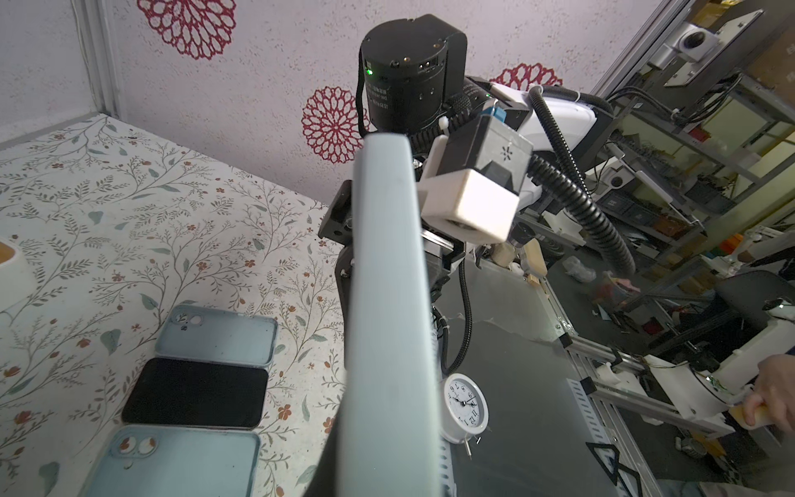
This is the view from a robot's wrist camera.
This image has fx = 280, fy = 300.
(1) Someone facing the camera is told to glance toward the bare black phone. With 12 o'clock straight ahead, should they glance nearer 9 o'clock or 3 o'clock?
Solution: 3 o'clock
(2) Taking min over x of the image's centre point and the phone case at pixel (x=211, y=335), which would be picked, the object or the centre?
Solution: the object
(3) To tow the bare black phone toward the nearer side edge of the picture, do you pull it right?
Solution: no
